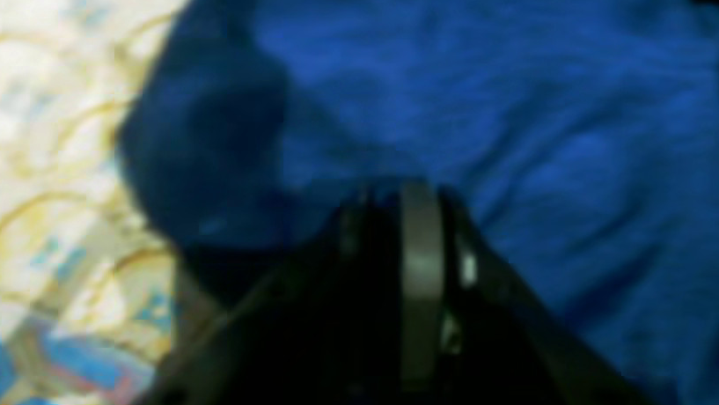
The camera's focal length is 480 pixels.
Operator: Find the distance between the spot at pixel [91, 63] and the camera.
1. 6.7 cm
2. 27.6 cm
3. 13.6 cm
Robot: 3
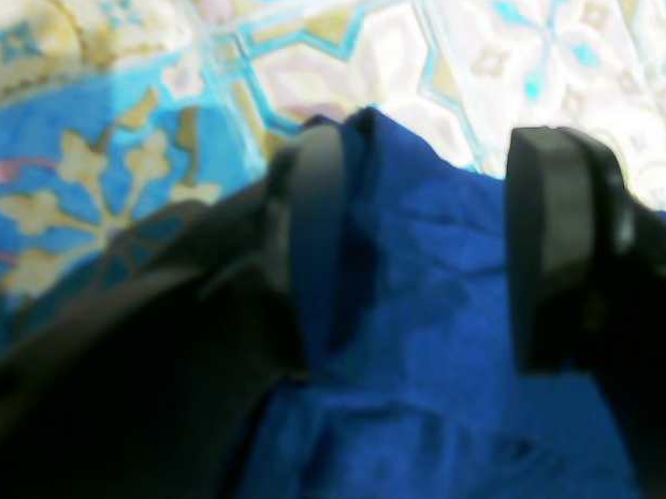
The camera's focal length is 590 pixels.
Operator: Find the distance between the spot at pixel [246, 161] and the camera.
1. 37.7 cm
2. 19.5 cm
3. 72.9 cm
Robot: 2
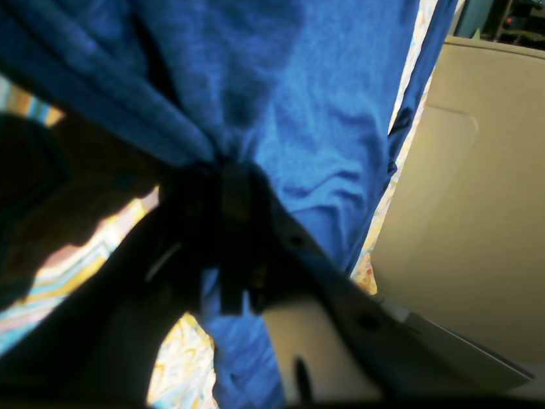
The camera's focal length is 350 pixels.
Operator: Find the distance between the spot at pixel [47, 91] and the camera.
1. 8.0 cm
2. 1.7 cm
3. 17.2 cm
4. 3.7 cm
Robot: 1
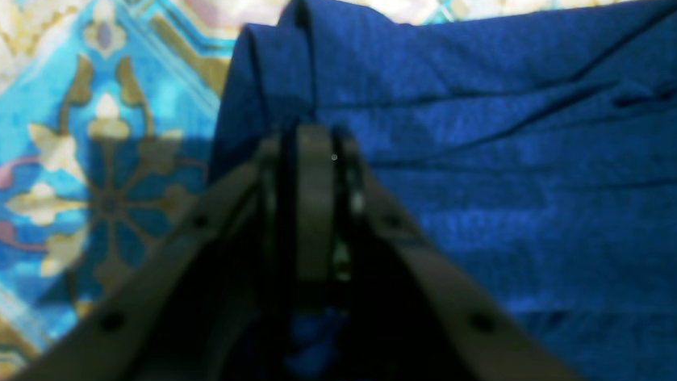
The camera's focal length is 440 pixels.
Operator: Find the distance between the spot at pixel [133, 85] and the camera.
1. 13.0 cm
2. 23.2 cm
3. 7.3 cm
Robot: 1
